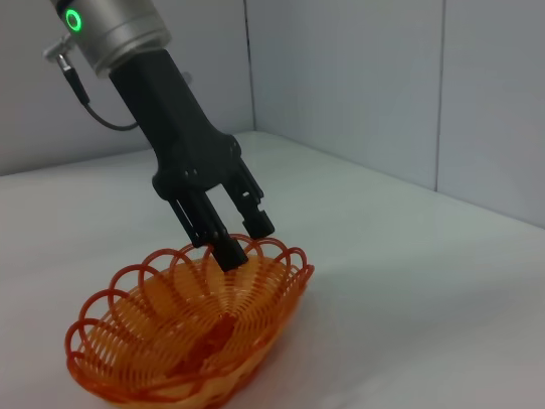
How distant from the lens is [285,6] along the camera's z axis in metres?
0.831

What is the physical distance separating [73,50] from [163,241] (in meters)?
0.391

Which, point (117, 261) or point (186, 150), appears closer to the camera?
point (186, 150)

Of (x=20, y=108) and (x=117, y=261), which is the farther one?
(x=20, y=108)

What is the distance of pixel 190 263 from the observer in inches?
17.31

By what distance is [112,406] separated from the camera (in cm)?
34.3

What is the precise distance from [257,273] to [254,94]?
0.595 metres

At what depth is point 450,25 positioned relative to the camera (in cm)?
57.5

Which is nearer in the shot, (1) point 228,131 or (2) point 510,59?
(2) point 510,59

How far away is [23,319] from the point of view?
1.452ft

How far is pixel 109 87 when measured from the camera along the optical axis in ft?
2.828

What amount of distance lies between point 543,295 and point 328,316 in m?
0.153

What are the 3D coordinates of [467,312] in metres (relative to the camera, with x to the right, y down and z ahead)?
(0.132, 0.073, 0.411)

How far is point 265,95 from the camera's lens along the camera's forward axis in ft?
3.063

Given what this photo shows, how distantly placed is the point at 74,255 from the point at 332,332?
10.37 inches

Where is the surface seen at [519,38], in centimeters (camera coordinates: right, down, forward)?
(20.6, -13.8, 51.1)

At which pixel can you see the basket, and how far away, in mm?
(192,336), 392 mm

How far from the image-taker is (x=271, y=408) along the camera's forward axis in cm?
33.1
